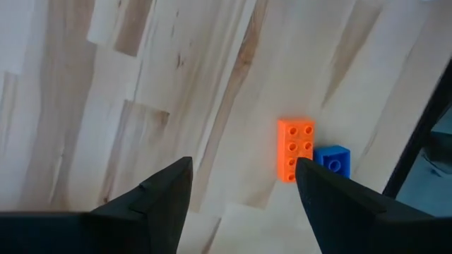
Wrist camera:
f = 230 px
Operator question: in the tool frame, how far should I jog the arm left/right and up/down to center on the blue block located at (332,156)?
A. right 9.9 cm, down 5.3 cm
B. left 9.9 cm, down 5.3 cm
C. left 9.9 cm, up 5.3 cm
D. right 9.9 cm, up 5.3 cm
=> A
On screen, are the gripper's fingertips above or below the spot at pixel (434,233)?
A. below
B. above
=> B
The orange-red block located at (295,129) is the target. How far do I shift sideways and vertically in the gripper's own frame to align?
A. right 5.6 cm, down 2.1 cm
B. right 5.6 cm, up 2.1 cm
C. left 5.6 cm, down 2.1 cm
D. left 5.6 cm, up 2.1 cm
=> A
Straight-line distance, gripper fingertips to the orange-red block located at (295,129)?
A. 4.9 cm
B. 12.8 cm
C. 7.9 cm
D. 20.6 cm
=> B
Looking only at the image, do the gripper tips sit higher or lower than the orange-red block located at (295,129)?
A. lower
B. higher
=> A
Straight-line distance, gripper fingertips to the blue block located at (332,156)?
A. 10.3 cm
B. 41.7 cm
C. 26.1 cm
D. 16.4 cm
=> D
